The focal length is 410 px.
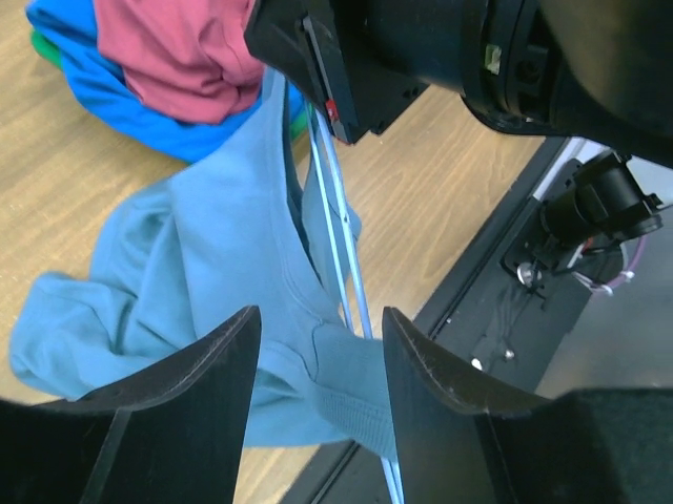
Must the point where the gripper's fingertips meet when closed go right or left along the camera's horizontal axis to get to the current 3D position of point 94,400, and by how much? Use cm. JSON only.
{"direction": "left", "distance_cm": 3.2}

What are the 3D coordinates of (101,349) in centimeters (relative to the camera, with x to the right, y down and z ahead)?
(-18.7, 7.2, 32.0)

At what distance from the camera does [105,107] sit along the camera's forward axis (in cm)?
35.5

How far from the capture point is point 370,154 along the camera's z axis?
1.580 ft

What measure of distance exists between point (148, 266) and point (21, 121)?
21.9 centimetres

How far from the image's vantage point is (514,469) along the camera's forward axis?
46 millimetres

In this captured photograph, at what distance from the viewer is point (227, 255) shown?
1.087ft

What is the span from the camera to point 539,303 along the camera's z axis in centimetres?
47.6

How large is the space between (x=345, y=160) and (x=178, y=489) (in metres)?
0.43

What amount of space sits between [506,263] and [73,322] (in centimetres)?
44.1

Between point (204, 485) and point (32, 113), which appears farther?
point (32, 113)

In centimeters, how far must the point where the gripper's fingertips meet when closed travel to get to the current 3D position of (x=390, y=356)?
3.5

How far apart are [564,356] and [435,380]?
18.23 inches

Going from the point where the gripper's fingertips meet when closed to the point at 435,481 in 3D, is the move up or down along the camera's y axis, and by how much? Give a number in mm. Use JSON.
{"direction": "down", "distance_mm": 20}

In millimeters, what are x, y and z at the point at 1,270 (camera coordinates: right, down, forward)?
(-302, 12, 364)

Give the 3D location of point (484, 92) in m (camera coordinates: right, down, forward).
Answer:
(0.037, -0.042, 0.105)

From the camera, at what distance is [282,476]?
0.37m

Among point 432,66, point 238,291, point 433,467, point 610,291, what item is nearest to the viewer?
point 433,467

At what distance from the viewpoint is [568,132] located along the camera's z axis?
0.10 metres

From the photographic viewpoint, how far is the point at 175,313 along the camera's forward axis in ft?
1.12

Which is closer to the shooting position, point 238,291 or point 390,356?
point 390,356

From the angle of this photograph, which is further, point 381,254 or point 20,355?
point 381,254

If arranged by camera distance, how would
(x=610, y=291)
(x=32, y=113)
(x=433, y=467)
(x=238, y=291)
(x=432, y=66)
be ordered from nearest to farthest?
1. (x=433, y=467)
2. (x=432, y=66)
3. (x=238, y=291)
4. (x=32, y=113)
5. (x=610, y=291)

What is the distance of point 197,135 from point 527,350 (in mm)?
410

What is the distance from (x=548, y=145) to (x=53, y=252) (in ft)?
1.93

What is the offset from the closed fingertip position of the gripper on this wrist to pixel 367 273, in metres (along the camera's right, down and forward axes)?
(0.037, -0.001, 0.291)

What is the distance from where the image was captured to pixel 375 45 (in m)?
0.12
